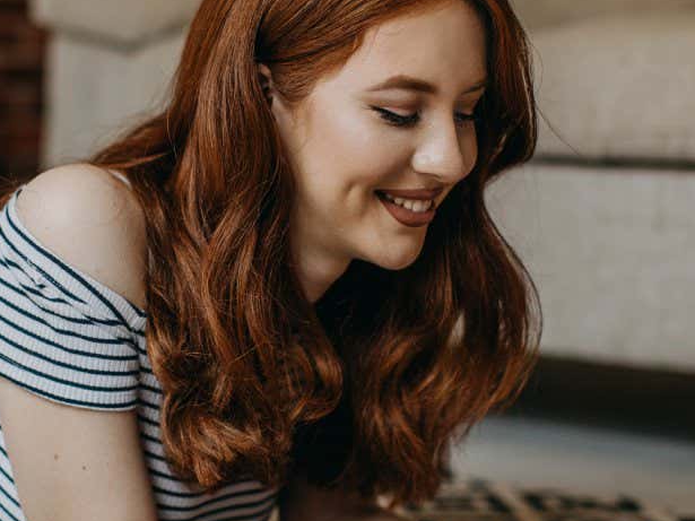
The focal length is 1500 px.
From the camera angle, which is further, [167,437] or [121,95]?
[121,95]

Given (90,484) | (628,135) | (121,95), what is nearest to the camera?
(90,484)

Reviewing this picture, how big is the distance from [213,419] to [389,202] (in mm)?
200

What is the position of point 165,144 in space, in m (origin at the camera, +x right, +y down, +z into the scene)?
(-0.14, -0.09, 1.13)

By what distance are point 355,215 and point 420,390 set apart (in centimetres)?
21

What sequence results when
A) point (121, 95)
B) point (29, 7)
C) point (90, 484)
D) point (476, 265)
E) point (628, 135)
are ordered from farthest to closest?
point (29, 7) > point (121, 95) > point (628, 135) > point (476, 265) > point (90, 484)

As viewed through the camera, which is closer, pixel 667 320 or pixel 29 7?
pixel 667 320

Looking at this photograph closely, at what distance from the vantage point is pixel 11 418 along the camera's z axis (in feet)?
3.32

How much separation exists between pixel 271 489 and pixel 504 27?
41cm

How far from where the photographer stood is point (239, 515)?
3.91 feet

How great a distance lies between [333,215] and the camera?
1.07 metres

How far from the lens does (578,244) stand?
1891 mm

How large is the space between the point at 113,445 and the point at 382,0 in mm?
352

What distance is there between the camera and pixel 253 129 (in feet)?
3.37

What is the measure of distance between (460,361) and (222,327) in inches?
10.0

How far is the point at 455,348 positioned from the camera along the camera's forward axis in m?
1.22

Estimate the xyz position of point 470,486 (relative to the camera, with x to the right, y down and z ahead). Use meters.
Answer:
(0.14, 0.26, 1.75)

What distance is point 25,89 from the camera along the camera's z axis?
13.0 feet

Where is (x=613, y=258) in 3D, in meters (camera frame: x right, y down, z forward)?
(0.32, 0.00, 1.86)

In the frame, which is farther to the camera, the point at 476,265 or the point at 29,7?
the point at 29,7

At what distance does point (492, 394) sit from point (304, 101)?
12.9 inches

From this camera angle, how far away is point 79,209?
1.01 meters

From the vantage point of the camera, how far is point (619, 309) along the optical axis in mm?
1861
